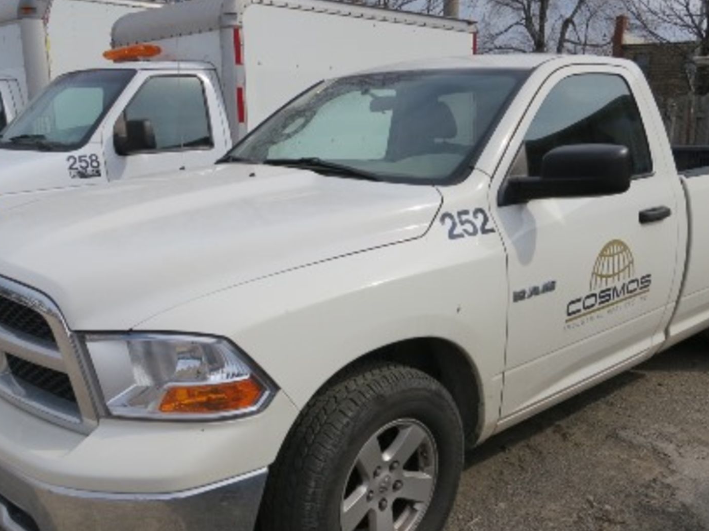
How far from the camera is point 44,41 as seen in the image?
328 inches

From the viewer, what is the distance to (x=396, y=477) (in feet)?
8.98

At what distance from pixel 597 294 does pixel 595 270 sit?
0.11m

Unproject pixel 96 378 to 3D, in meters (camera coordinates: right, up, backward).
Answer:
(-0.71, -0.31, -2.25)

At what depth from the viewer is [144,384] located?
2.24 m

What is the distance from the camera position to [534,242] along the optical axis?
313 cm

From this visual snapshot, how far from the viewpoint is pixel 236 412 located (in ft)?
7.36

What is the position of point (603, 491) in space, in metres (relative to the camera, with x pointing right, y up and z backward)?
(1.10, -1.00, -3.51)

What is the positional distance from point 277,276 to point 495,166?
3.64 ft

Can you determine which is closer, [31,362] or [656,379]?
[31,362]

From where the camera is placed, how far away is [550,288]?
3206mm

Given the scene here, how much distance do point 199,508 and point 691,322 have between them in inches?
124

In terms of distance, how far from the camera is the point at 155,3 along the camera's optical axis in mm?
9521

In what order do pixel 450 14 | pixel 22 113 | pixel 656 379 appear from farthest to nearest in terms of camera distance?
pixel 450 14
pixel 22 113
pixel 656 379

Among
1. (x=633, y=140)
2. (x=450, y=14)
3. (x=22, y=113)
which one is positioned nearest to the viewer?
(x=633, y=140)

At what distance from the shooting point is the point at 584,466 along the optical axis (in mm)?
3750

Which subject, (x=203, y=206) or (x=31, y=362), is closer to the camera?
(x=31, y=362)

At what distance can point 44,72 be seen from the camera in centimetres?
829

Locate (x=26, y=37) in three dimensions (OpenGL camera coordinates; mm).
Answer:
(-3256, 2261, -8325)

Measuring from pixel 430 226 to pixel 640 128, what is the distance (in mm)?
1695

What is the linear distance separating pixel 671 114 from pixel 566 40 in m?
26.8

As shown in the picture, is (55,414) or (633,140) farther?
(633,140)

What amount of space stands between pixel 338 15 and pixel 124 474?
6741 millimetres
